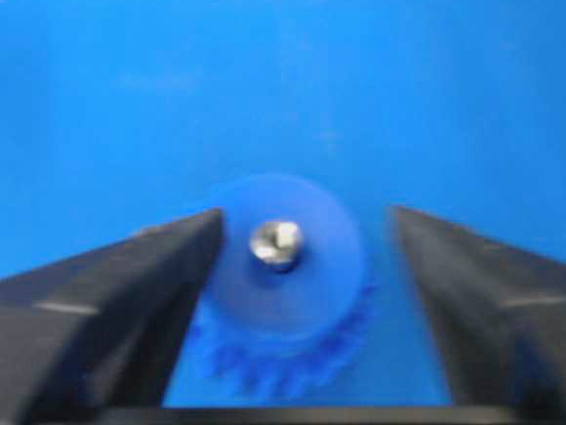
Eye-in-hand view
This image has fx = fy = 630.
**Question:** Let me know the depth of the shaft. Give it in centimetres. Number only.
**Answer:** 16

**Question:** How far away does the gear sit from the point where this was shot? Give it in centimetres. Number only.
**Answer:** 17

